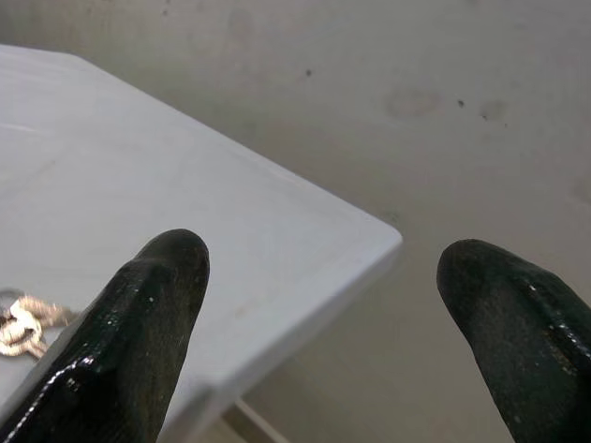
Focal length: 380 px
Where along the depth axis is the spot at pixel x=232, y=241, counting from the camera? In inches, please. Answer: 13.7
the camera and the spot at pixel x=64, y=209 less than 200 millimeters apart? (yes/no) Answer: no
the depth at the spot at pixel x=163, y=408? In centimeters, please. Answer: 7.7
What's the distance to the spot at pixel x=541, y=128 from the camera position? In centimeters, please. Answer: 45.2
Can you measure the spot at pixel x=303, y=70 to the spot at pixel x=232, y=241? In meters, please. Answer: 0.382
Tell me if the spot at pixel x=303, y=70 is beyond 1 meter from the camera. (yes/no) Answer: no
